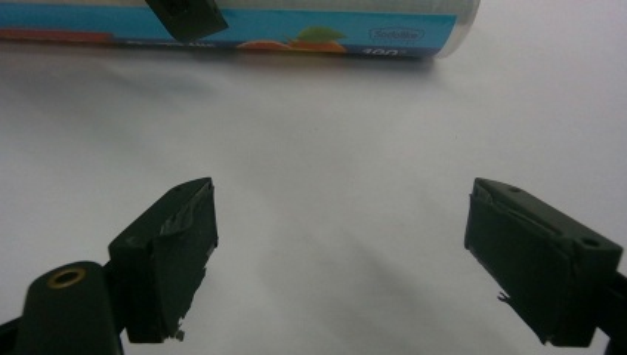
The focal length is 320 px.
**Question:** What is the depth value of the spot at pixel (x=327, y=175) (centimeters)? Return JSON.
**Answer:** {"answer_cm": 15.0}

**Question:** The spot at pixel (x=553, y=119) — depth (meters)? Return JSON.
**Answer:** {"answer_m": 0.190}

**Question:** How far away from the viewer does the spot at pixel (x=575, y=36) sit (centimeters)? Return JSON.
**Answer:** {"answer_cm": 24.4}

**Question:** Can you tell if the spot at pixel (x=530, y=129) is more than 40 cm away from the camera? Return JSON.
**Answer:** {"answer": false}

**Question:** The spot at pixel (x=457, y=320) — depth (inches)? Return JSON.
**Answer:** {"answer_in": 4.8}

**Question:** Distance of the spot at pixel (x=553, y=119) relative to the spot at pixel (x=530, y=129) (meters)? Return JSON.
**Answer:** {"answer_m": 0.022}

